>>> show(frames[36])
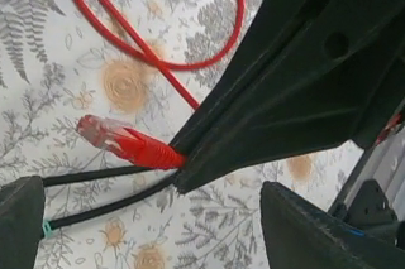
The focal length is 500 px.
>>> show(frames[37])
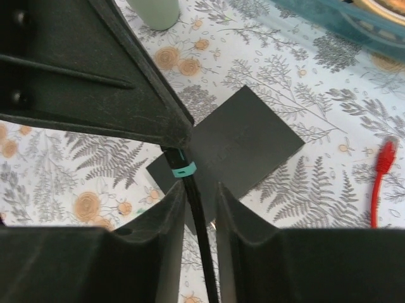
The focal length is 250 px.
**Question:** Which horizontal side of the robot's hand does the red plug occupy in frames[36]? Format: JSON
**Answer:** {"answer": "left"}

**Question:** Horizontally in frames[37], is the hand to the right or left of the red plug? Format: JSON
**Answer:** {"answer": "left"}

